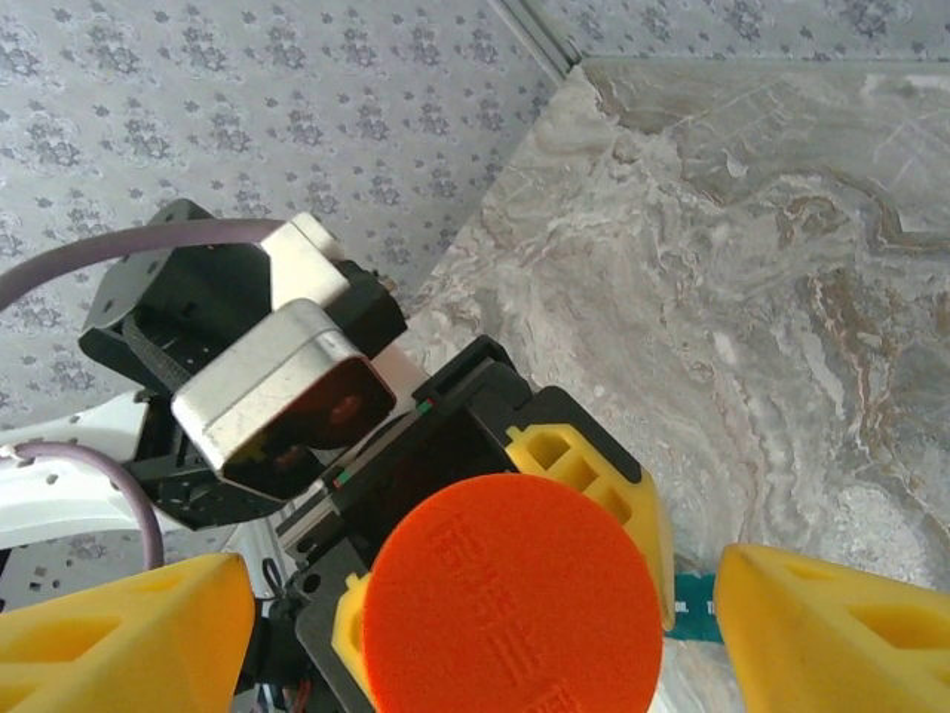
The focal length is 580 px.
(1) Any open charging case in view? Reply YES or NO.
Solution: NO
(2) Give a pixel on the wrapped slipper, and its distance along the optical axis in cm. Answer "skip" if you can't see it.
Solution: skip
